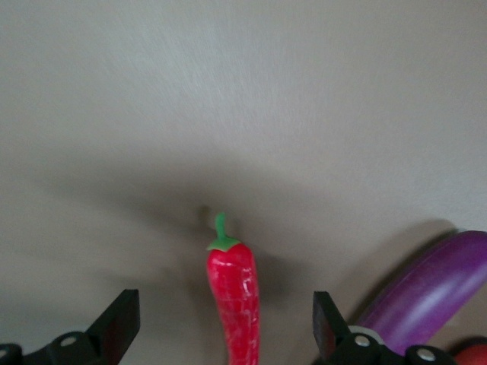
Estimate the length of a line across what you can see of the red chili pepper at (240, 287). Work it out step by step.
True size ~ 2.9 cm
Endpoints: (212, 291), (257, 286)
Size in pixels = sqrt((257 - 212)**2 + (291 - 286)**2) = 45 px
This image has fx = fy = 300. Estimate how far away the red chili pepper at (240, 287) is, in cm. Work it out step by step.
Distance = focal length * true size / size in pixels = 300 * 2.9 / 45 = 19.3 cm
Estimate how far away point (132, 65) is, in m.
0.17
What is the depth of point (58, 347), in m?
0.10
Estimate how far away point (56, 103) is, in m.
0.17
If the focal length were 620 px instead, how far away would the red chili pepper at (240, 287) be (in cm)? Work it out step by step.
Distance = focal length * true size / size in pixels = 620 * 2.9 / 45 = 40.0 cm
